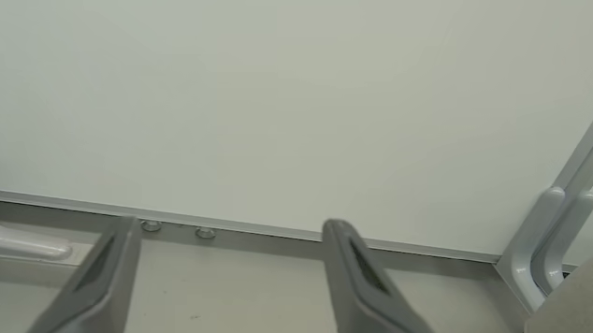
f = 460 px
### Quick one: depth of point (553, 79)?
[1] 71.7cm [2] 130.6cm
1

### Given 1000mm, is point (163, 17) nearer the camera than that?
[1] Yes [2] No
1

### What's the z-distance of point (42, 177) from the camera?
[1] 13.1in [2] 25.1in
2

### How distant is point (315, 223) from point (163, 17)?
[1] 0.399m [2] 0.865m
1

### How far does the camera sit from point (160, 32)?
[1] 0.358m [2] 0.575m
2

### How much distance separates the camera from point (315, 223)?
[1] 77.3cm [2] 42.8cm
1

